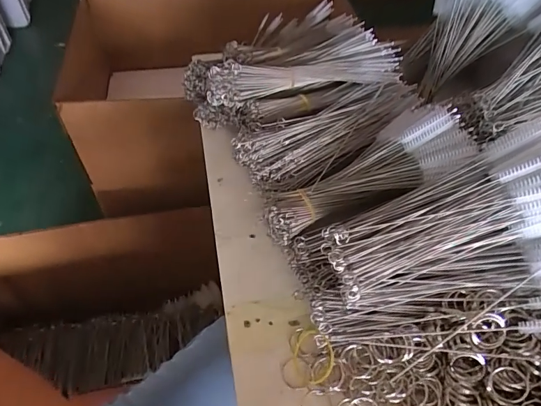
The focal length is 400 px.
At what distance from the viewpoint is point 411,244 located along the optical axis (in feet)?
1.078

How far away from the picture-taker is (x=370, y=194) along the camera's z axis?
1.264ft

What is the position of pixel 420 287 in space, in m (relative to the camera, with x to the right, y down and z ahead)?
(0.123, 0.070, 0.332)

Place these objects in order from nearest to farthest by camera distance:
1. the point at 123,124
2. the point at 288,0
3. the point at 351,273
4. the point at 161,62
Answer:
the point at 351,273 → the point at 123,124 → the point at 288,0 → the point at 161,62

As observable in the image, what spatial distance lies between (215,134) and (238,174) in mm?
69

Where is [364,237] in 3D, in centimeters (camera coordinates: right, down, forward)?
(7.7, 2.8, 32.9)

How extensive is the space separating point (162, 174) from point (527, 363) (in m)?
0.680

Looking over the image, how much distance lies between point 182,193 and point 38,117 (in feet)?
3.358

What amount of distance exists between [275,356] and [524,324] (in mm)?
192

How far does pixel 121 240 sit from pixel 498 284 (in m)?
0.650

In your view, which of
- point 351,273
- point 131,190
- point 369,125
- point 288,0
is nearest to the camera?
point 351,273

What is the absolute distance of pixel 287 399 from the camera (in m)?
0.316

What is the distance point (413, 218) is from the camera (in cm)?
32.9

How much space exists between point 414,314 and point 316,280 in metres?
0.087

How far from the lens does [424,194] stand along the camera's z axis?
0.341 metres

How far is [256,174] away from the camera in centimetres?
40.2

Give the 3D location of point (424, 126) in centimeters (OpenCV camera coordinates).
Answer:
(14.4, -7.1, 37.8)

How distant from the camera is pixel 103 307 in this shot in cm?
93.1

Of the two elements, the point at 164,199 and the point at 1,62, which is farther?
the point at 1,62

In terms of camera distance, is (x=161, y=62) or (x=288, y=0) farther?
(x=161, y=62)

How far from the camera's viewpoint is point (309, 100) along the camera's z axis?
1.551 ft

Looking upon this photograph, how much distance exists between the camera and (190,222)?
0.758m
